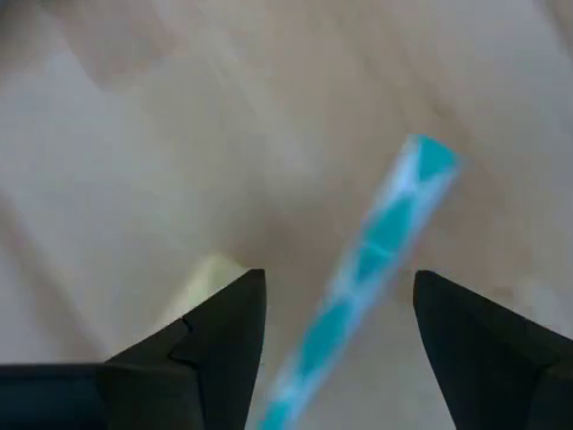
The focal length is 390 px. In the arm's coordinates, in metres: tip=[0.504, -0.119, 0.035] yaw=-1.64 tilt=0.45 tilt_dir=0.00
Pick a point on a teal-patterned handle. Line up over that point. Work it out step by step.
Teal-patterned handle: at (369, 269)
Where the gripper would land: (340, 283)
Gap right in the picture ≈ 0.009 m
Gap up in the picture ≈ 0.005 m
Picture right, in the arm's axes = (cos(yaw), sin(yaw)) = (cos(-1.64), sin(-1.64)) = (-0.069, -0.998)
Picture up, in the arm's axes = (-sin(yaw), cos(yaw)) = (0.998, -0.069)
Move = gap right * picture right + gap up * picture up = 0.009 * (-0.069, -0.998) + 0.005 * (0.998, -0.069) = (0.004, -0.009) m
Target = tip + move = (0.504, -0.119) + (0.004, -0.009) = (0.508, -0.128) m
Length of the move = sqrt(0.004^2 + (-0.009)^2) = 0.010 m
Lined up before the move (within 0.02 m)? 0.010 < 0.02, so yes
